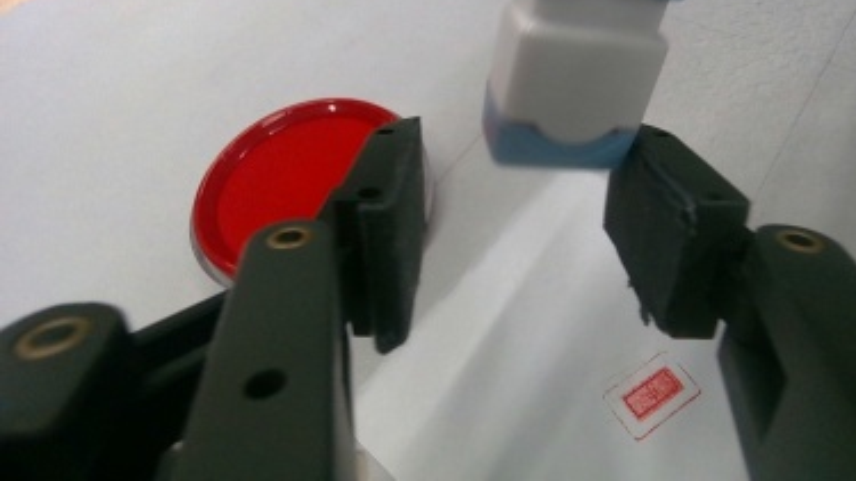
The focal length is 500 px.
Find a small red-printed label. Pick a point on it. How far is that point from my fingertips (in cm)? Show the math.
Where the fingertips would meet: pixel (505, 186), depth ≈ 10.8 cm
Small red-printed label: pixel (653, 390), depth ≈ 12.8 cm
Ahead = object depth - fingertip depth = 12.8 - 10.8 = 2.0 cm
Right of the fingertips ≈ 3.9 cm
Down from the fingertips ≈ 5.2 cm
Total distance = √(ahead² + right² + down²) = √(2.0² + 3.9² + 5.2²) = 6.8 cm
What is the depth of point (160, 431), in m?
0.065
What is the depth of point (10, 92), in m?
0.237
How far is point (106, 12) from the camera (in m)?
0.270
